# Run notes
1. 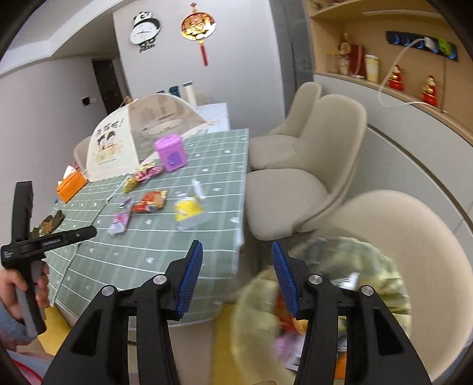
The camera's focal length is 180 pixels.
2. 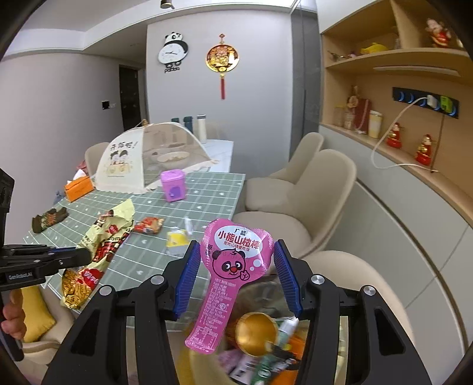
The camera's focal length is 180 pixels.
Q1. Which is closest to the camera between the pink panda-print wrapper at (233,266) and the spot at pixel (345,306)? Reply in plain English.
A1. The spot at pixel (345,306) is in front.

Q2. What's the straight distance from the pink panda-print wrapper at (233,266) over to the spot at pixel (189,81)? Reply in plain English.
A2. I'd say 2.309 m.

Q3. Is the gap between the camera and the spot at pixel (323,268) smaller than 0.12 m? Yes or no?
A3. no

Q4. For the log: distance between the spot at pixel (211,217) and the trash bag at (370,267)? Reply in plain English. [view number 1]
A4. Somewhere around 0.295 m.

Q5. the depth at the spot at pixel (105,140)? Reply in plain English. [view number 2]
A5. About 2.566 m from the camera.

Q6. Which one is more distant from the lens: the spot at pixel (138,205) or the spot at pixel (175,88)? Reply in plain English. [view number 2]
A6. The spot at pixel (175,88) sits farther back.

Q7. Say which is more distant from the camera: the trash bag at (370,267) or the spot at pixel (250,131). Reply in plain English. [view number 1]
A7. The spot at pixel (250,131), it's more distant.

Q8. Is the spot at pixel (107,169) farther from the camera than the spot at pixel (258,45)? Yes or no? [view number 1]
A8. no

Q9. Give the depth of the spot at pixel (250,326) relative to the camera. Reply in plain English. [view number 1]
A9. The spot at pixel (250,326) sits about 0.147 m away.

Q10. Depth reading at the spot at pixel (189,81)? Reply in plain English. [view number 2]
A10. Looks like 1.813 m.

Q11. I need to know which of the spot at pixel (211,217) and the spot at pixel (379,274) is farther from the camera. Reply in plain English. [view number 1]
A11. The spot at pixel (211,217) is further away.

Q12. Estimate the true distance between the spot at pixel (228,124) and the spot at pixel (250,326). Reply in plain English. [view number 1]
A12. About 0.775 m, straight-line.

